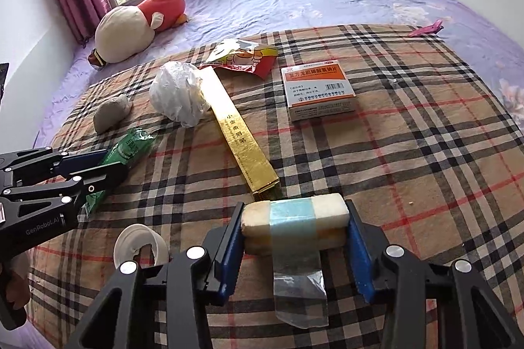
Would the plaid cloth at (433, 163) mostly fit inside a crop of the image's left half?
no
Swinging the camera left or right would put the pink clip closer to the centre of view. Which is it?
right
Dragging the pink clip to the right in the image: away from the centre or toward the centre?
away from the centre
